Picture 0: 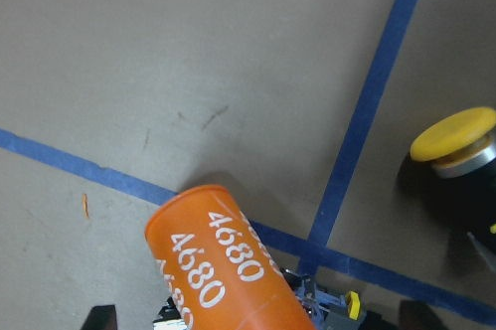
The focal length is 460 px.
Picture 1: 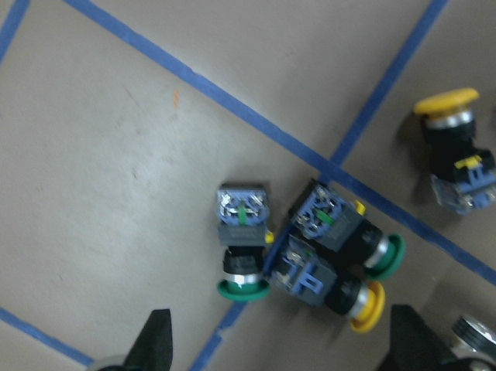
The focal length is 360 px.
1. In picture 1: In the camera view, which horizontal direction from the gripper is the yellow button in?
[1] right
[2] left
1
